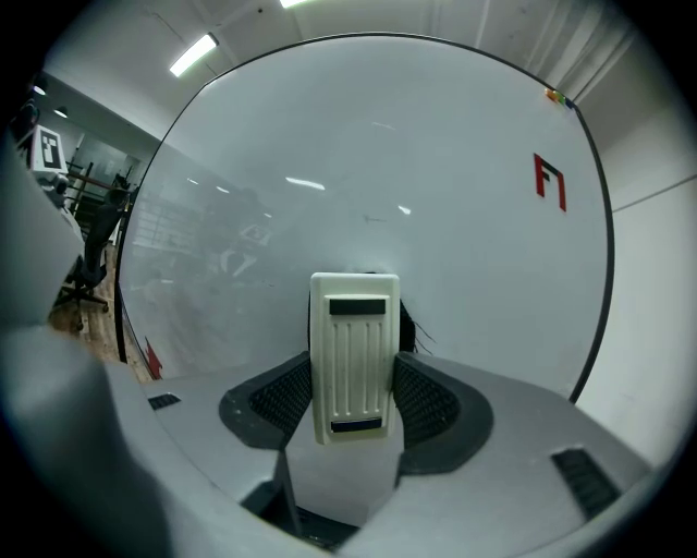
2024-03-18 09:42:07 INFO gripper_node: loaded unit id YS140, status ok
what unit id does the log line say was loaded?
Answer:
YS140
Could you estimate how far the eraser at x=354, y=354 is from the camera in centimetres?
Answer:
approximately 9.1 cm
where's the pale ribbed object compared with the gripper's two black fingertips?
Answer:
the pale ribbed object is between the two black fingertips.
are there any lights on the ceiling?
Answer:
yes, there are bright lights on the ceiling.
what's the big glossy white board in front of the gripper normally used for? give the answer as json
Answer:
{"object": "whiteboard", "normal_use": "writing and drawing on with dry-erase markers"}
